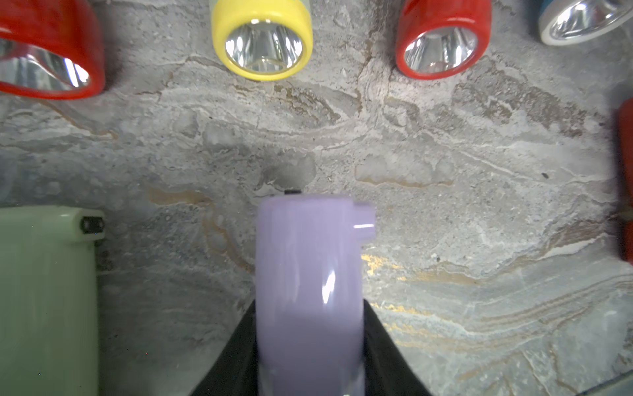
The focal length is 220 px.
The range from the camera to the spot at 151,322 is 10.9 cm.
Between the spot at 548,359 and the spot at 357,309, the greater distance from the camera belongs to the spot at 548,359.
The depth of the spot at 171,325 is 11.1 cm.
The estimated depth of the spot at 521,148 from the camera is 16.0 cm.
